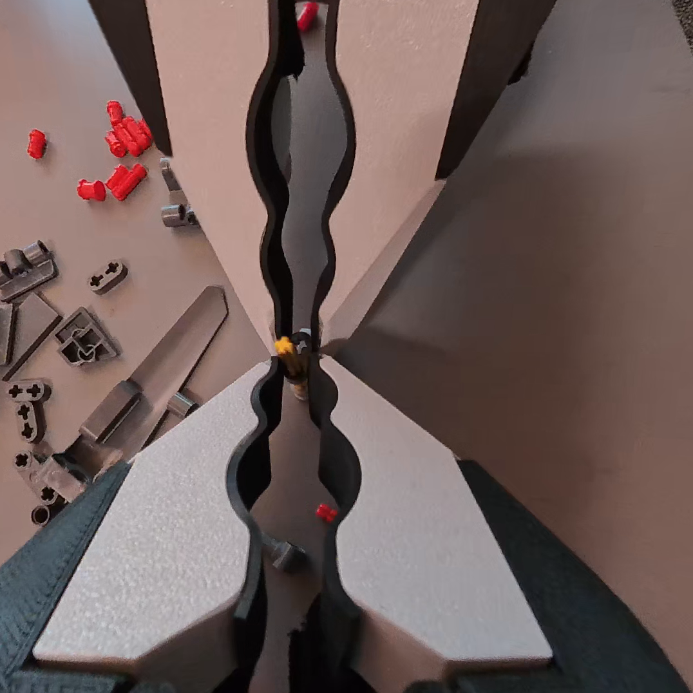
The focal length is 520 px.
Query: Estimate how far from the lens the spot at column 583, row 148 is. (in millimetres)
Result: roughly 193 millimetres
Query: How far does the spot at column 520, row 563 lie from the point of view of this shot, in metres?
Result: roughly 0.074 metres
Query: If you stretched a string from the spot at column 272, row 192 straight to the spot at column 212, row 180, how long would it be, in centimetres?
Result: roughly 1.4 centimetres
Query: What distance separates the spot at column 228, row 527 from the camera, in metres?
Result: roughly 0.076 metres
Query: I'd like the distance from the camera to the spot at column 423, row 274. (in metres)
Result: roughly 0.182 metres
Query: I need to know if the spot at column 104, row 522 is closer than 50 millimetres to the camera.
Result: no
